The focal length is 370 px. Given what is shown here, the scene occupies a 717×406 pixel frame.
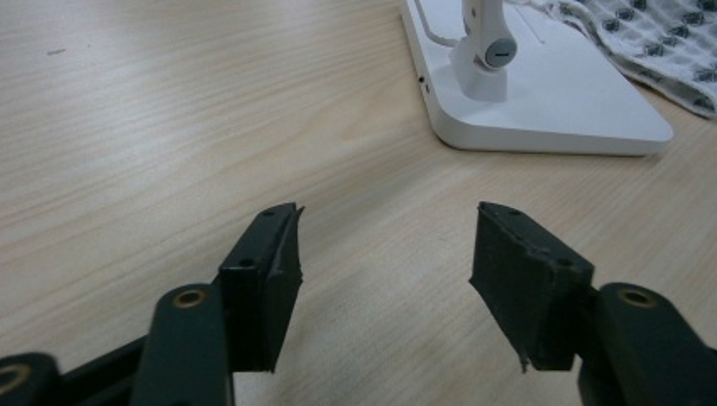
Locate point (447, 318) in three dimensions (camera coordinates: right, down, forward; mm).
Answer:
(30, 39, 123)

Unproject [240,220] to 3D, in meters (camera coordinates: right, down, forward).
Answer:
(-0.045, 0.007, 0.142)

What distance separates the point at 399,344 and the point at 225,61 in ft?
0.608

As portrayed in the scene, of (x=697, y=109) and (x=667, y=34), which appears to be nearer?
(x=697, y=109)

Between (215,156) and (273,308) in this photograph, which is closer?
(273,308)

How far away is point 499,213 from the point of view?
9.1cm

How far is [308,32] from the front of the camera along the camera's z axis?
24.8 cm

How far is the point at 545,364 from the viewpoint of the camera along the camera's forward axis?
2.87 inches

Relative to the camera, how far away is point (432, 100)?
7.41 inches

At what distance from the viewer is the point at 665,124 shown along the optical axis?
0.192 meters

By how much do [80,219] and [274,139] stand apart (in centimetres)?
8.3

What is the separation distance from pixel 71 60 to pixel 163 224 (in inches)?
5.50

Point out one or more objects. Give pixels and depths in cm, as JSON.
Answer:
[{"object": "cloth", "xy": [668, 43], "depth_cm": 28.8}]

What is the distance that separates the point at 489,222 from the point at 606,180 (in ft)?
0.404

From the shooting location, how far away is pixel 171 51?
0.217 meters

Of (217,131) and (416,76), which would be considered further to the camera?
(416,76)

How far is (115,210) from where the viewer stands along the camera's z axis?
14.0 cm

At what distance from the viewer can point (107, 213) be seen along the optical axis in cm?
13.8
